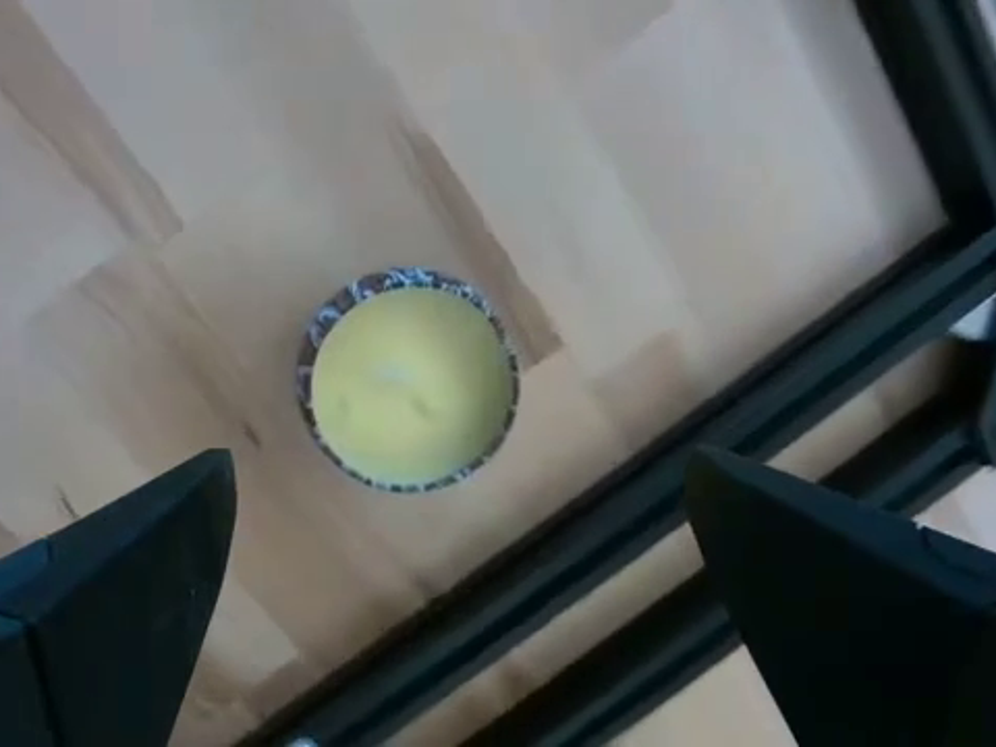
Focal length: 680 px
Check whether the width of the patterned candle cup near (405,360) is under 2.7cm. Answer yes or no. no
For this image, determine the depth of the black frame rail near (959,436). roughly 23.1cm
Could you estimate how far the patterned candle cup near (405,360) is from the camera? roughly 18.3cm
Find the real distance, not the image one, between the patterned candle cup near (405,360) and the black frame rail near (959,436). roughly 19.8cm
